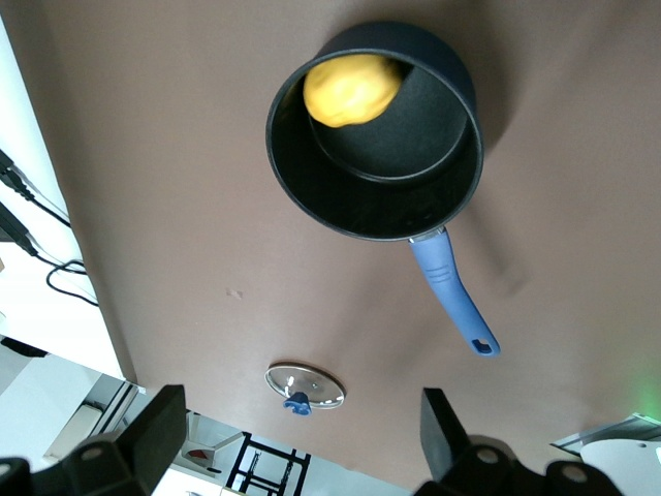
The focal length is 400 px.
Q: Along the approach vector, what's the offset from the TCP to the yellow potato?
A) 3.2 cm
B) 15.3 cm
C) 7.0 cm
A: B) 15.3 cm
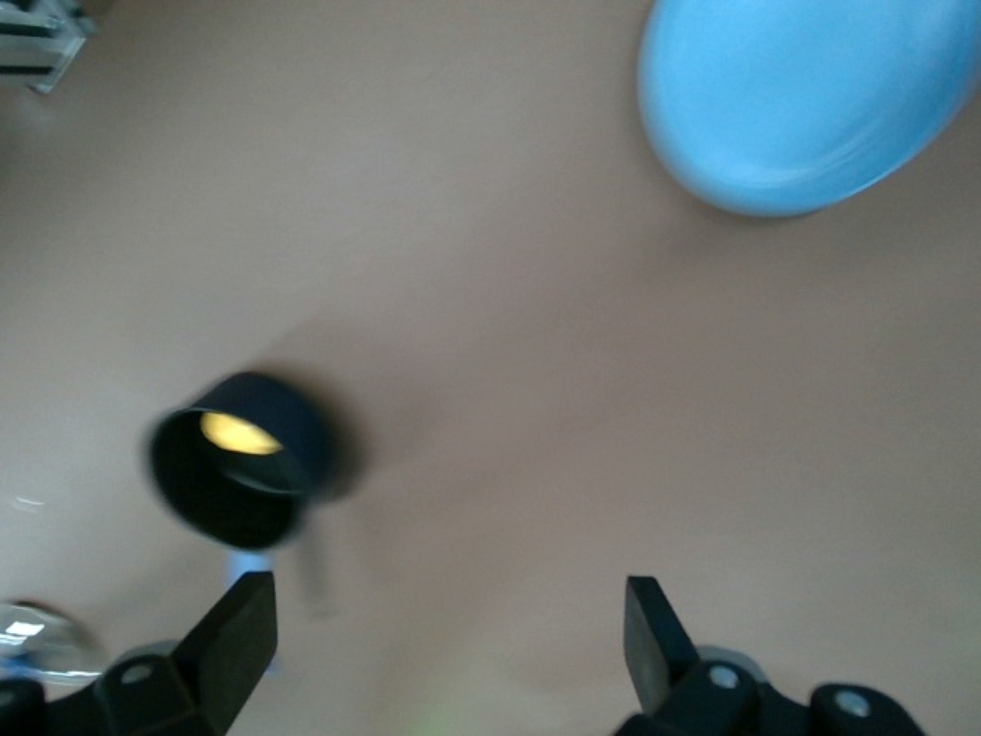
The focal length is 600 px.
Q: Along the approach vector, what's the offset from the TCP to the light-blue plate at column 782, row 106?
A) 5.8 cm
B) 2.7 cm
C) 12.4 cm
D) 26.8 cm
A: D) 26.8 cm
